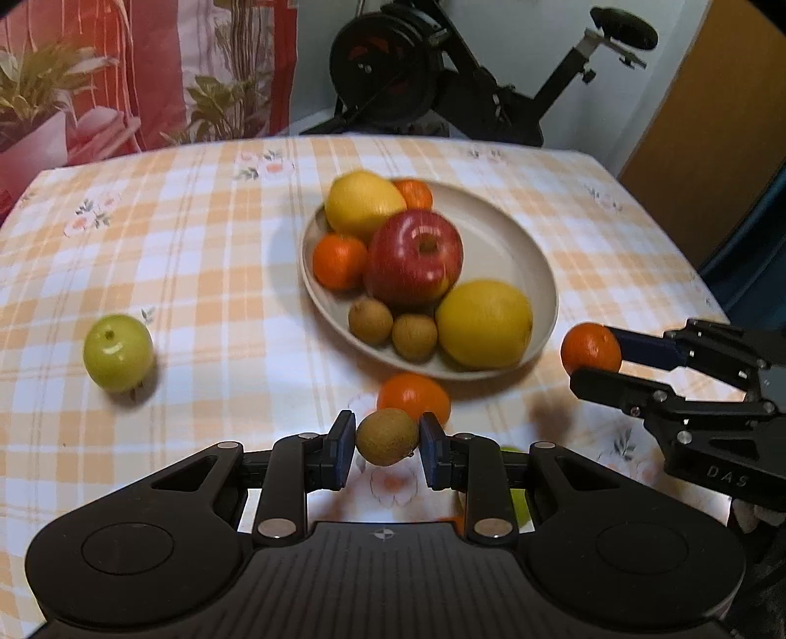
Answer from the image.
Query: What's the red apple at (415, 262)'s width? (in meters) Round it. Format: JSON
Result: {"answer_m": 0.06}
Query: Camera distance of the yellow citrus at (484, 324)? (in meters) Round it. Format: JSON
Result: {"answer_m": 0.20}
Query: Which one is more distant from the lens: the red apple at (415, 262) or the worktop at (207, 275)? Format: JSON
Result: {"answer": "worktop"}
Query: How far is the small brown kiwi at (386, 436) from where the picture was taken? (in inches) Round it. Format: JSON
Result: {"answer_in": 6}
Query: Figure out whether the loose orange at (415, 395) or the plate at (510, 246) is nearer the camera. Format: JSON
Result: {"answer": "loose orange"}
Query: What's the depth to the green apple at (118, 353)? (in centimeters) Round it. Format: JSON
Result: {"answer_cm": 17}
